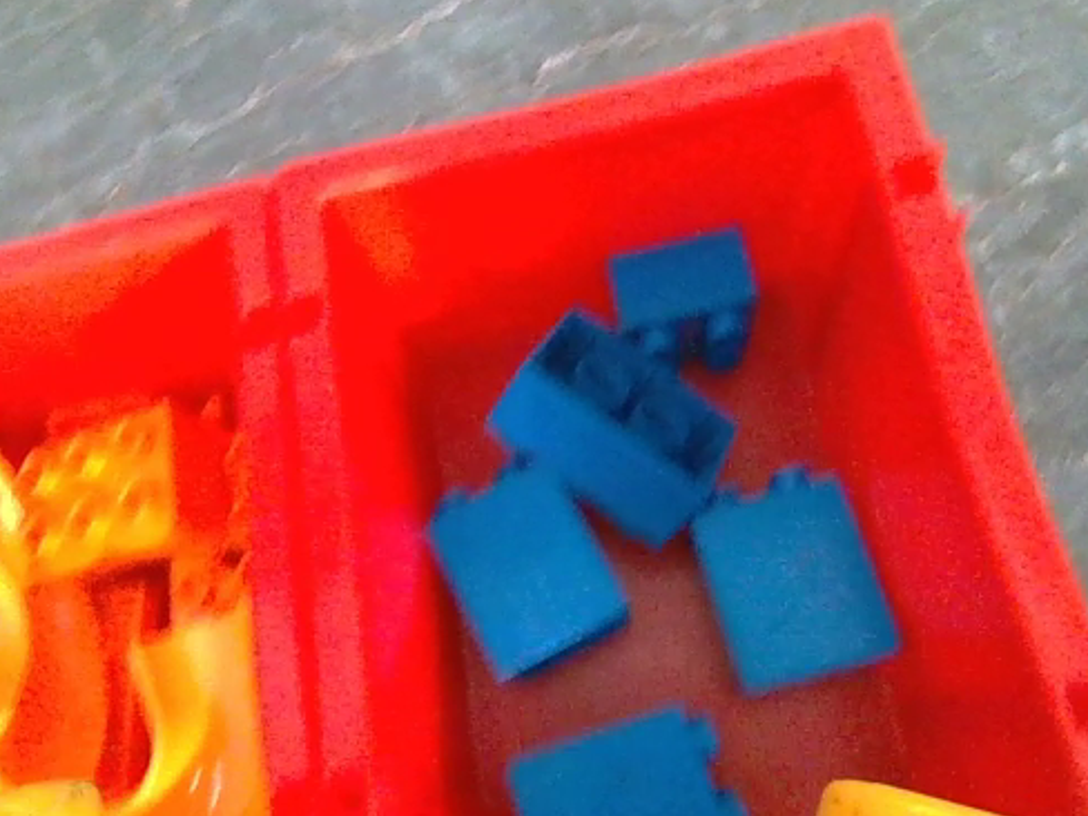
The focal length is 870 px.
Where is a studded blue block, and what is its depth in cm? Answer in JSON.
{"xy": [683, 293], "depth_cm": 19.8}
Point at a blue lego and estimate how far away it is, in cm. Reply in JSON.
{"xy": [589, 409], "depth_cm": 18.3}
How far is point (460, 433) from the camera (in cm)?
23.6
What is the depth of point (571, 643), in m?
0.187
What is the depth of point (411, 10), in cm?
28.0
